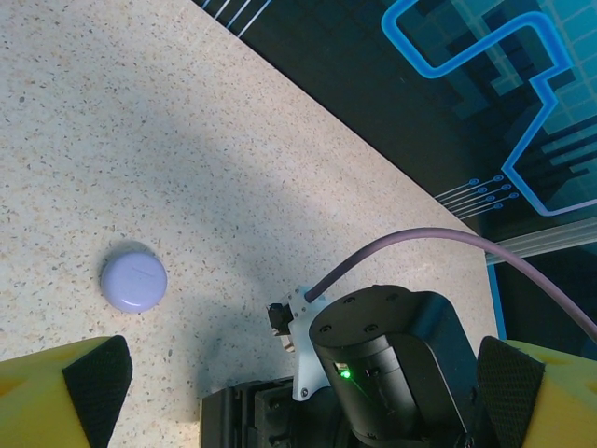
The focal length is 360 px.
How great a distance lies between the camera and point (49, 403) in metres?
0.068

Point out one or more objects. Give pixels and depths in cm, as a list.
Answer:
- purple round case [133,278]: 27.8 cm

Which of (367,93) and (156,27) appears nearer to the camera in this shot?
(156,27)

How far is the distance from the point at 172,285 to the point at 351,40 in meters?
0.387

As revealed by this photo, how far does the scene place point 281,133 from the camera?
19.19 inches

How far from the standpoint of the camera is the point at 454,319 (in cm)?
17.0

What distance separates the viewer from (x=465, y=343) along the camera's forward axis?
0.173m

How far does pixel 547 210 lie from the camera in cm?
76.3

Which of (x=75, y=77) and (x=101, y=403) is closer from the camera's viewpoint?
(x=101, y=403)

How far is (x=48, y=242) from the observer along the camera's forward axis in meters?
0.265

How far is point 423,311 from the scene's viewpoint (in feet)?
0.535

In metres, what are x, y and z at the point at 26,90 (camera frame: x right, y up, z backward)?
(-0.217, 0.107, -0.287)

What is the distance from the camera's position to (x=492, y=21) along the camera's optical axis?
443 millimetres

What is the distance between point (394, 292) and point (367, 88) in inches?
17.03

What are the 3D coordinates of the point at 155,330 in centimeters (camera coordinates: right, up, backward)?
(-11.8, -8.8, -29.8)

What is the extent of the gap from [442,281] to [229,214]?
463 millimetres

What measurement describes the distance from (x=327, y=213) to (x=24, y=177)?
1.114 ft

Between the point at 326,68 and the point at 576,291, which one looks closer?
the point at 326,68
